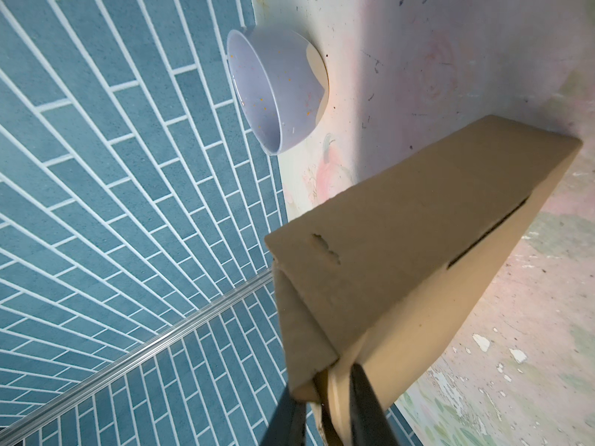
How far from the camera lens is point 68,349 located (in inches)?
25.58

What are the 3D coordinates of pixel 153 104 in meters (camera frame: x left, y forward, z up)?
(0.218, 0.416, 0.169)

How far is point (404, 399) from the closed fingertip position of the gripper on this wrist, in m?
0.581

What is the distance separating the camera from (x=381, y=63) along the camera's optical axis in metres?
0.212

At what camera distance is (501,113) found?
14.5 cm

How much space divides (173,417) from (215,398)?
0.114m

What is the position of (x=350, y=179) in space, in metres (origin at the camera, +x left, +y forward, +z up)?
(-0.073, 0.335, 0.054)

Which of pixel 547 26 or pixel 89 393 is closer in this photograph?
pixel 547 26

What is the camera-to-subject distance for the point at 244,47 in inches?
11.89

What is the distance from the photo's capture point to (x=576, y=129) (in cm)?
11.7

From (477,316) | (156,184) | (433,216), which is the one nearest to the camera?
(433,216)

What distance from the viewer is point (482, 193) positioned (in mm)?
103

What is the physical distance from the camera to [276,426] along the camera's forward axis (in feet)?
0.215

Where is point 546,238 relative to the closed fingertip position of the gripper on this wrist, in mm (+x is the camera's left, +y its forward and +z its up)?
(-153, 56, 45)

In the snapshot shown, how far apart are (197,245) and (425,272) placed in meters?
0.645

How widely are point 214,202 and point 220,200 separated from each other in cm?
1.5

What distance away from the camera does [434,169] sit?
4.74 inches

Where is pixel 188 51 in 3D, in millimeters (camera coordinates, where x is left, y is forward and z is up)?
(159, 398, 237)

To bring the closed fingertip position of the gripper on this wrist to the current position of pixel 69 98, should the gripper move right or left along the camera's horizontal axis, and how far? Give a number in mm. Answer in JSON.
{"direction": "left", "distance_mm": 304}

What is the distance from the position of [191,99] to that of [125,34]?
0.339ft

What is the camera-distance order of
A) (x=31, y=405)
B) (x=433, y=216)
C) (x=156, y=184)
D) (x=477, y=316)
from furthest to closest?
(x=31, y=405) > (x=156, y=184) > (x=477, y=316) > (x=433, y=216)

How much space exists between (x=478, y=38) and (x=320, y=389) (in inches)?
7.54

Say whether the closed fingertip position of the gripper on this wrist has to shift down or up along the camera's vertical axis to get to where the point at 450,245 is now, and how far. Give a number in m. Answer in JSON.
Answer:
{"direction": "up", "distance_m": 0.046}

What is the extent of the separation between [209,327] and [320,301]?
2.851 feet

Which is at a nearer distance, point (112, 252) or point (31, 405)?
point (112, 252)

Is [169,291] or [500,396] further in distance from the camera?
[169,291]

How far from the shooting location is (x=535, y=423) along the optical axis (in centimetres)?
21.9
